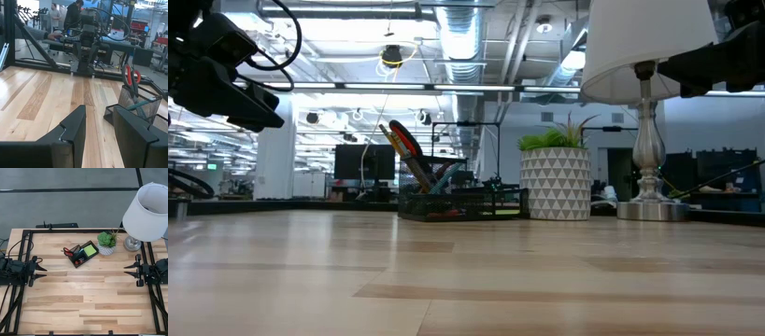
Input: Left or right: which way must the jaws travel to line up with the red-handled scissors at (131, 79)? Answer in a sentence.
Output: To line up with the red-handled scissors at (131, 79), the gripper must shift right.
